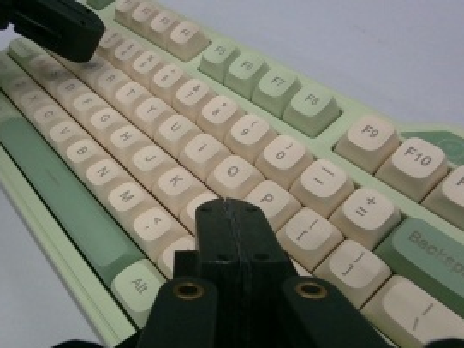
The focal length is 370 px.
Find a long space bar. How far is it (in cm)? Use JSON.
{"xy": [112, 252], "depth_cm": 14.0}
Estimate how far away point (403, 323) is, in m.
0.11
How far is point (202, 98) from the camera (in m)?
0.17
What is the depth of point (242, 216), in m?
0.09
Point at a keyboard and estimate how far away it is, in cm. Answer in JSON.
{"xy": [178, 124], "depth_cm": 16.9}
